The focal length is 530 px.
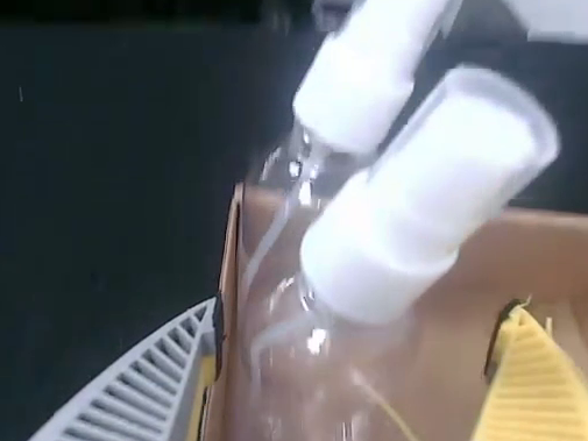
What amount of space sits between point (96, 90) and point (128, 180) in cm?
7.9

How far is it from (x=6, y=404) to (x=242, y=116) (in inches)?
7.50

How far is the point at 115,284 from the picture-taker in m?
0.22

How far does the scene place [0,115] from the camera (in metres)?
0.29

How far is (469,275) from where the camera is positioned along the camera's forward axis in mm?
227

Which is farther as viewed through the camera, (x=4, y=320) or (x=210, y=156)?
(x=210, y=156)

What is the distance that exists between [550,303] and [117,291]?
0.19 metres

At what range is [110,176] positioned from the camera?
0.27 metres

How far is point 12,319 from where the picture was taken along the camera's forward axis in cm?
20.8

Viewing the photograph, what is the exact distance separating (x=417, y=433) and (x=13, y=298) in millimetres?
168

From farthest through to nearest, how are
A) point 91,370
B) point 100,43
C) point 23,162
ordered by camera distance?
point 100,43, point 23,162, point 91,370

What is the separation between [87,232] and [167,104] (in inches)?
4.01

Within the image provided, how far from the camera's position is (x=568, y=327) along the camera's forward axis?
23.6 cm

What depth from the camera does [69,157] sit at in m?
0.27

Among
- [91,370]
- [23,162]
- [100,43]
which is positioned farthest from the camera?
[100,43]

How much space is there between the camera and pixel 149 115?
0.30m

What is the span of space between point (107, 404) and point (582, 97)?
14.55 inches

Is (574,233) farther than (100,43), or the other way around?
(100,43)

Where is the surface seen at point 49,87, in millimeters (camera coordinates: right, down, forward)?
(-142, -77, 308)

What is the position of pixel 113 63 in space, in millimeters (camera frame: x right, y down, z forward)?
(-112, -98, 330)

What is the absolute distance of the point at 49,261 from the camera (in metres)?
0.23

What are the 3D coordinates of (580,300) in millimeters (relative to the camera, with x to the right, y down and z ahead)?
(127, 36, 239)
